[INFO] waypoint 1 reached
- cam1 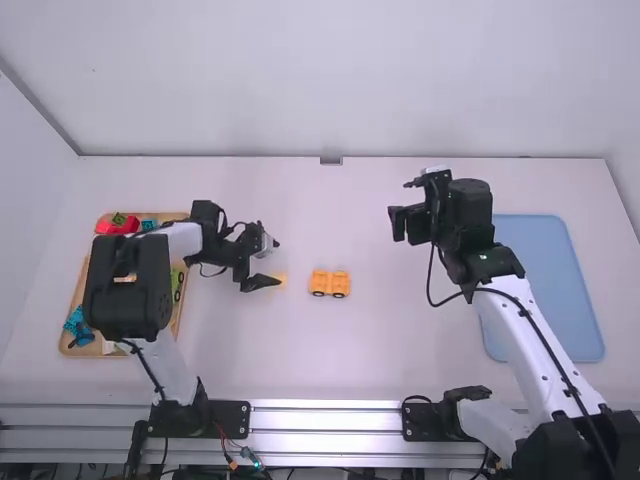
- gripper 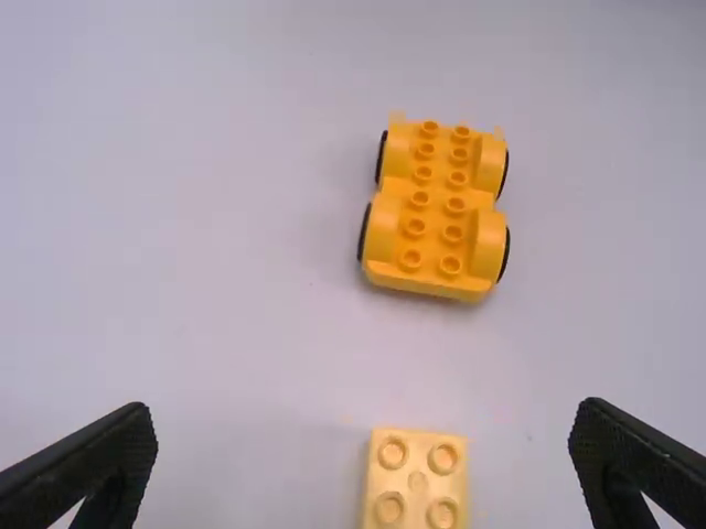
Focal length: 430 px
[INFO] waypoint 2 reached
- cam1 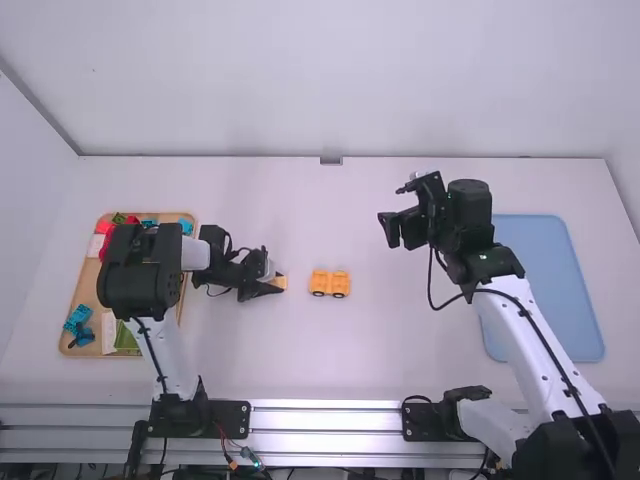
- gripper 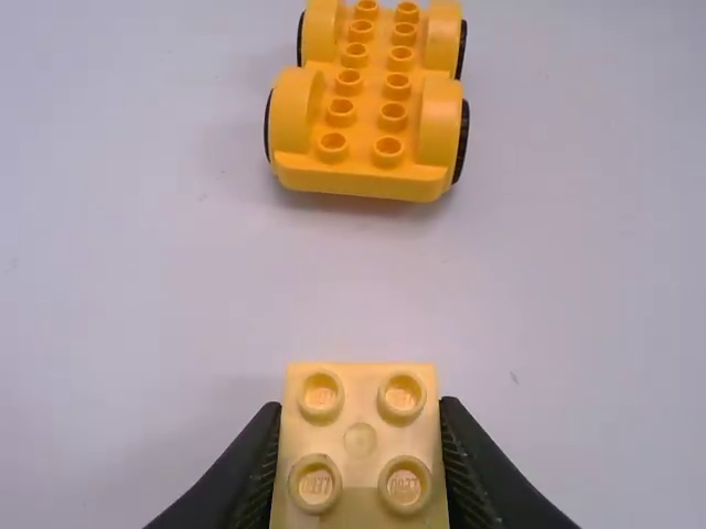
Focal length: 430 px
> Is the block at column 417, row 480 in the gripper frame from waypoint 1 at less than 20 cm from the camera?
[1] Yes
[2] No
1
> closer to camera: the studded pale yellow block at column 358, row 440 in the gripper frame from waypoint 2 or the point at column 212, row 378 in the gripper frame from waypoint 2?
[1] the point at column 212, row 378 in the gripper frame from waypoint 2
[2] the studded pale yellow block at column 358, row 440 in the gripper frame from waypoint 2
2
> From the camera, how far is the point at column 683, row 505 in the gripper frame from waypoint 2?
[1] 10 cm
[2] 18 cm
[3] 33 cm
1
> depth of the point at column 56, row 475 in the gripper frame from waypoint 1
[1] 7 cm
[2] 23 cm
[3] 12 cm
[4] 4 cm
1
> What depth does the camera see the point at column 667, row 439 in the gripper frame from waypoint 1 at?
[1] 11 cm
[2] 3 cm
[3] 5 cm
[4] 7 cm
4
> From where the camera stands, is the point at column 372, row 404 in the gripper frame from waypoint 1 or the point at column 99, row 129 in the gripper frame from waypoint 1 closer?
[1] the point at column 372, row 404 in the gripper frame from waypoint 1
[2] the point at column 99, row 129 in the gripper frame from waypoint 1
1
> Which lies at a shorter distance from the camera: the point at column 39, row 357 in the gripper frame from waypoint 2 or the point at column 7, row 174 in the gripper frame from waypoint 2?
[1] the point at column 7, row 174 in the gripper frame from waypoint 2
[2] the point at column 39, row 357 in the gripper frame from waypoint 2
2
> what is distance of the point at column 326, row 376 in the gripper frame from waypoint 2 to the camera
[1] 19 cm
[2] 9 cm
2
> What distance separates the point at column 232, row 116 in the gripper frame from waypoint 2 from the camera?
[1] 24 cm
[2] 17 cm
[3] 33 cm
2
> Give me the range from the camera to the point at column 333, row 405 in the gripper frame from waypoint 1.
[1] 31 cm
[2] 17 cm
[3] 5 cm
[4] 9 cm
2
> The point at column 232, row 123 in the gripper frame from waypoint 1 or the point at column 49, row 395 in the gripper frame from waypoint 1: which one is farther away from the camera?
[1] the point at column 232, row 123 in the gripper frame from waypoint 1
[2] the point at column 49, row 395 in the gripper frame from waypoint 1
1
